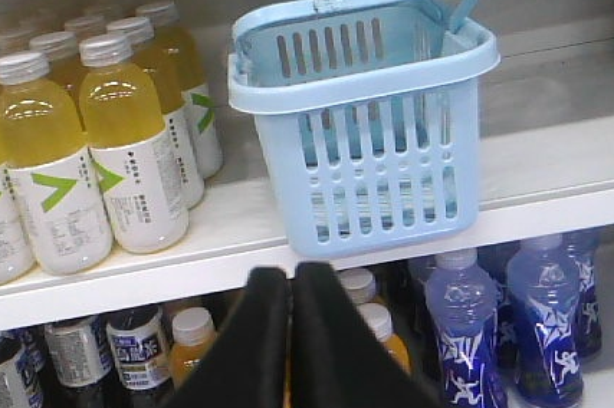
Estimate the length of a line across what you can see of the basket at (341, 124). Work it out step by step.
True size ≈ 15.8 cm
Endpoints: (260, 138), (476, 102)
Size in the image = √((476 - 260)² + (138 - 102)²) = 219 px
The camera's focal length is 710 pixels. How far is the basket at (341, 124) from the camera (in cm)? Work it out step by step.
Depth = focal length · true size / size in the image = 710 · 15.8 / 219 = 51.2 cm
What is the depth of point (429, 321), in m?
0.774
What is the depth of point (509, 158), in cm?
67.1
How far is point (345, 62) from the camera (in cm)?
73.8
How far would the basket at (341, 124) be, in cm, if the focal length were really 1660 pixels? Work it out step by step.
Depth = focal length · true size / size in the image = 1660 · 15.8 / 219 = 119.8 cm
